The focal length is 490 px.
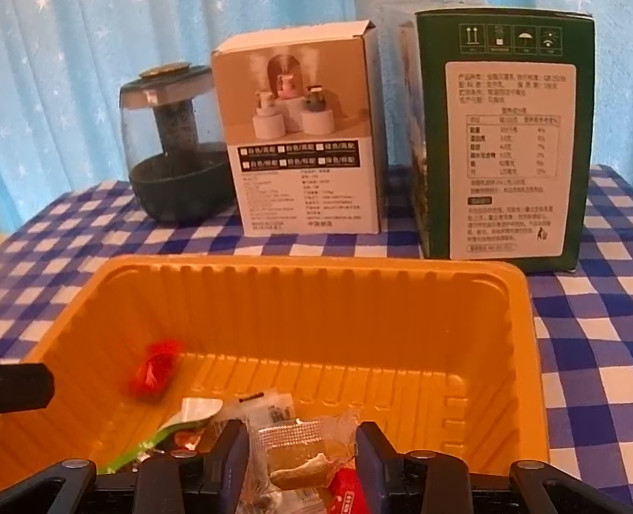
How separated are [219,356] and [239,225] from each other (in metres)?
0.208

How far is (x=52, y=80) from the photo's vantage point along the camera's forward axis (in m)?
0.854

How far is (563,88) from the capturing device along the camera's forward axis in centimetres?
29.4

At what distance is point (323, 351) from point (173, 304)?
10.5 cm

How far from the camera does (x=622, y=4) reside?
452 mm

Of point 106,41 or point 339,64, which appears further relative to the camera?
point 106,41

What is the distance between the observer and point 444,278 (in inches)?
10.45

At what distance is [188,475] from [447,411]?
20.5 cm

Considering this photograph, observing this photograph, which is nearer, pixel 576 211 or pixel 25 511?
pixel 25 511

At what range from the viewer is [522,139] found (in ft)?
1.038

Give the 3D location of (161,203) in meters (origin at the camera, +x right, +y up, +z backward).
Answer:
(-0.164, 0.059, -0.506)

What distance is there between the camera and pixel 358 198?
44.0cm

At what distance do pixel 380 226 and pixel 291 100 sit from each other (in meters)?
0.140

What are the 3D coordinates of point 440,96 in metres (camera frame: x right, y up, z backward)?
(0.081, 0.107, -0.308)

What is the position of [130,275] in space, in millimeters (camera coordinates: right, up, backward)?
(-125, -10, -317)

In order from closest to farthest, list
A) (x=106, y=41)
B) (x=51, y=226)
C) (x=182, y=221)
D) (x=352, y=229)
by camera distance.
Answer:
(x=352, y=229), (x=182, y=221), (x=51, y=226), (x=106, y=41)

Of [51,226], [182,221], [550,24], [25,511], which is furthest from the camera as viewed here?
[51,226]

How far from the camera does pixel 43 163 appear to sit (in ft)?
3.397

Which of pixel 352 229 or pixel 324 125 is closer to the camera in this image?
pixel 324 125

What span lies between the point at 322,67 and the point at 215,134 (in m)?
0.166

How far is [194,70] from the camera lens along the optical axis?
0.474 metres

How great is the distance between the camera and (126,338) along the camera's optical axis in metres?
0.315

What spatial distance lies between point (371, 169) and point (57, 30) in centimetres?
75.2
